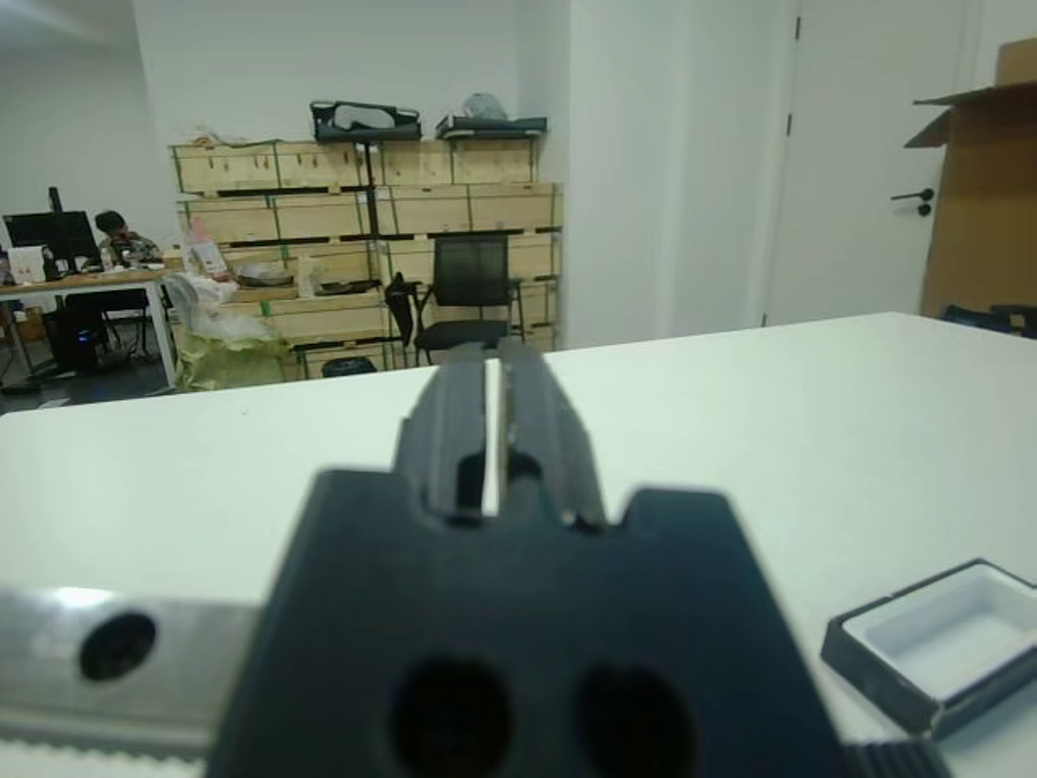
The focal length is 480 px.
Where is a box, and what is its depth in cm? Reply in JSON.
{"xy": [948, 641], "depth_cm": 20.2}
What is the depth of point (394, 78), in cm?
309.6
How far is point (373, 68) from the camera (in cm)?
306.0
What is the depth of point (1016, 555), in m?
0.256
